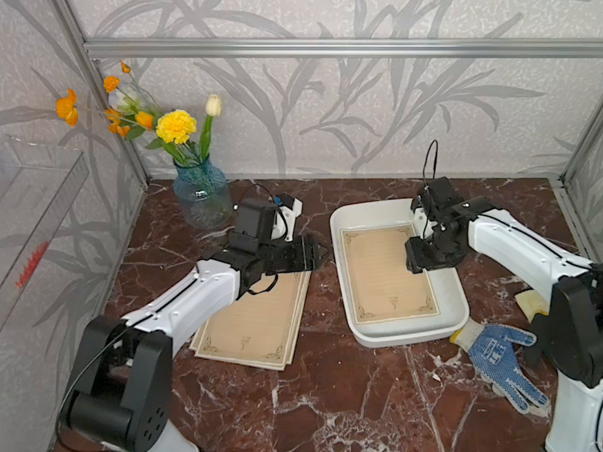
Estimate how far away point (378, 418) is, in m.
0.832
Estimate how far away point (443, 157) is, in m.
1.234
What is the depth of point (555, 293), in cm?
51.7
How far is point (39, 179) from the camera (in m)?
0.850
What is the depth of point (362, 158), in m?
1.230
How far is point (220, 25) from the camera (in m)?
0.945
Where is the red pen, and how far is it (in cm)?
(34, 257), 67.9 cm
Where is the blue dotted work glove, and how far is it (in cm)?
(492, 347), 91.7 cm
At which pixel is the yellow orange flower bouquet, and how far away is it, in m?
(128, 108), 1.017 m
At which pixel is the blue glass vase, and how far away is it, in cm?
(201, 191), 103.8 cm
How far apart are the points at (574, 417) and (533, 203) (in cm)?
70.3
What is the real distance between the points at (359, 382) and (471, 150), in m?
0.691
